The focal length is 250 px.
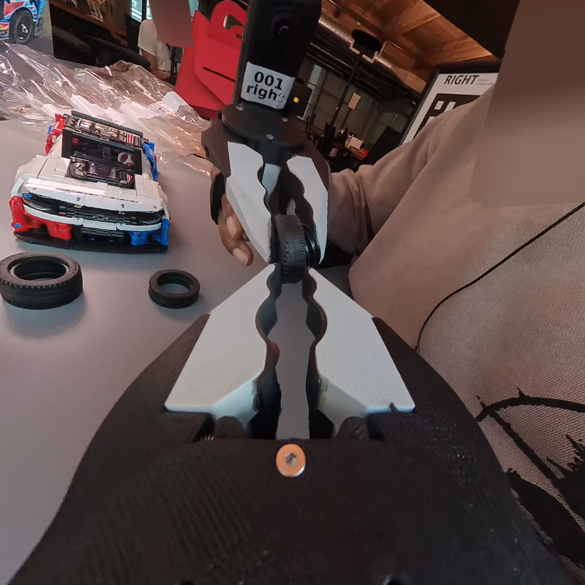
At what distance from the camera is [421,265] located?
0.821 ft

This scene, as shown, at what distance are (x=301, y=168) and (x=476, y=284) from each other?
0.168 metres

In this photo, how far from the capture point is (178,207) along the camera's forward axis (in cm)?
37.1

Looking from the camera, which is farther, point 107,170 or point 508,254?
point 107,170

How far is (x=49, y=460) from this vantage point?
120 mm

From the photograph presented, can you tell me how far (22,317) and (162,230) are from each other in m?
0.140

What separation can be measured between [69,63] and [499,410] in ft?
3.893

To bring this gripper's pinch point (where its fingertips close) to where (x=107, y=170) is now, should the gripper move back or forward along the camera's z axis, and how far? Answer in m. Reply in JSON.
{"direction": "forward", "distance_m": 0.110}

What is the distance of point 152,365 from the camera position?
75 millimetres

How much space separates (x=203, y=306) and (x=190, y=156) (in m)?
0.474

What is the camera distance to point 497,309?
0.182 meters

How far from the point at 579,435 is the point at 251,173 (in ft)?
0.821

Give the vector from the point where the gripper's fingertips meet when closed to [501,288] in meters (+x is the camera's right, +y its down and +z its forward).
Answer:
(0.156, 0.012, 0.030)

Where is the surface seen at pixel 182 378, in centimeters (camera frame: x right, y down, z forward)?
(-3.2, 2.5, 7.1)

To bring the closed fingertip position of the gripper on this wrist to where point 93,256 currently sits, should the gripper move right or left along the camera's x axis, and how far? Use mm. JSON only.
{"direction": "left", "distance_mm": 187}

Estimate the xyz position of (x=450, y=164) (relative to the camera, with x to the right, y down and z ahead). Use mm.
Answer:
(175, -142, 272)

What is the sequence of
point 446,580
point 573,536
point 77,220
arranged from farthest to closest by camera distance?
point 77,220 > point 573,536 > point 446,580

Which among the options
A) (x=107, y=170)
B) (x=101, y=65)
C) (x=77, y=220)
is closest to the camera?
(x=77, y=220)

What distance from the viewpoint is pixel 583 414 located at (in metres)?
0.136

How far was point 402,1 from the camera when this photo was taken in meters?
4.140

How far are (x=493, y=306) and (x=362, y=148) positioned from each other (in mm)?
5640

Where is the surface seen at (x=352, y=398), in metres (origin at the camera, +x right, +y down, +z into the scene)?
(0.016, 0.029, 0.066)

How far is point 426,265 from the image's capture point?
24.5 cm

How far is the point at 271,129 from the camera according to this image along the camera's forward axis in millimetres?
203

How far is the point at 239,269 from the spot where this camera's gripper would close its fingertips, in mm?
172

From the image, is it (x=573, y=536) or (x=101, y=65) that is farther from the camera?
(x=101, y=65)

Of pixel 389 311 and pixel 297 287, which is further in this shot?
pixel 297 287
